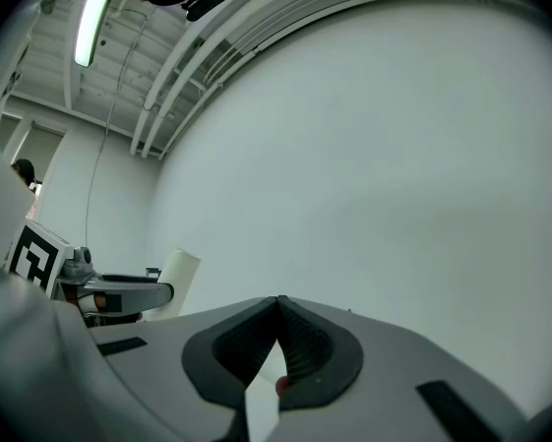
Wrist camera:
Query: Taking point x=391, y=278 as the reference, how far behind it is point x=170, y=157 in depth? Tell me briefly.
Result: That's about 52.6 inches.
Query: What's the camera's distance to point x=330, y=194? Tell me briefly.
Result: 11.0 inches.
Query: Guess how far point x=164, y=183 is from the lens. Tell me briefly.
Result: It's roughly 53.1 inches from the lens.
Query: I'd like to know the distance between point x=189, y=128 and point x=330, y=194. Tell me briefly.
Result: roughly 66.2 inches
